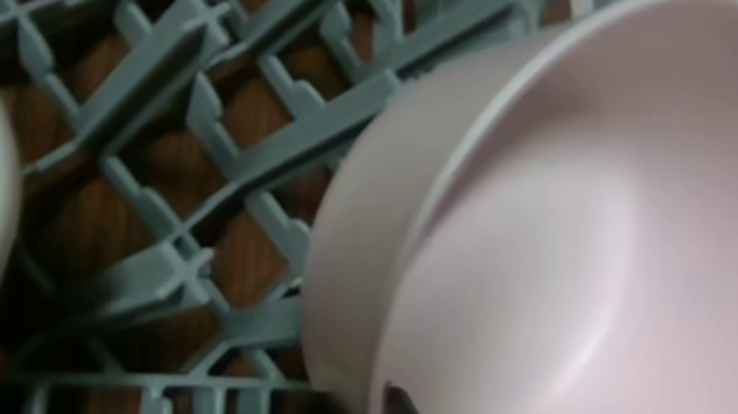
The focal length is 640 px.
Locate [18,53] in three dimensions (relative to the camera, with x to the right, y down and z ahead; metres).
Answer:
(-0.104, -0.045, 0.184)

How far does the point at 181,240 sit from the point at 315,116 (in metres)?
0.06

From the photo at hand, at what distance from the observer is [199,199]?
0.721 feet

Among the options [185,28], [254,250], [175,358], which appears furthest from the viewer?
[254,250]

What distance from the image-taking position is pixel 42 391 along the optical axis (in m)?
0.16

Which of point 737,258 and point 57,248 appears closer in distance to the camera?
point 737,258

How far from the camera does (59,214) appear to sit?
0.616ft

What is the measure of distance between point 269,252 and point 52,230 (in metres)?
0.07

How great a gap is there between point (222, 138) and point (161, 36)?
0.08 meters

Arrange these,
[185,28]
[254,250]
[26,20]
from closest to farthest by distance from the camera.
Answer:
[185,28] < [26,20] < [254,250]

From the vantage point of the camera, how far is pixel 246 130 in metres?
0.24

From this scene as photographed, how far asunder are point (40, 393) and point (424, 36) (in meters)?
0.17

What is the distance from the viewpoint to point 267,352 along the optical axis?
211 mm

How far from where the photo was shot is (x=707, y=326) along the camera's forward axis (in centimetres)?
14.7

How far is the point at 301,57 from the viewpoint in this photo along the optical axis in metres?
0.26

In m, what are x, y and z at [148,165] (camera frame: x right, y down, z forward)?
(-0.074, -0.014, 0.210)

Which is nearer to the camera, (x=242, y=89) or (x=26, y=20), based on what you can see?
(x=26, y=20)

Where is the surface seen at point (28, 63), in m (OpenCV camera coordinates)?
(-0.101, -0.043, 0.185)

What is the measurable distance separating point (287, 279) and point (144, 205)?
5.6 cm

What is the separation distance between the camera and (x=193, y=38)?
13.2 centimetres

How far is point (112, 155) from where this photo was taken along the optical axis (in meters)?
0.19

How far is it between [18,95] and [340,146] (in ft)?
0.33

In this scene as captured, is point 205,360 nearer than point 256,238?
Yes
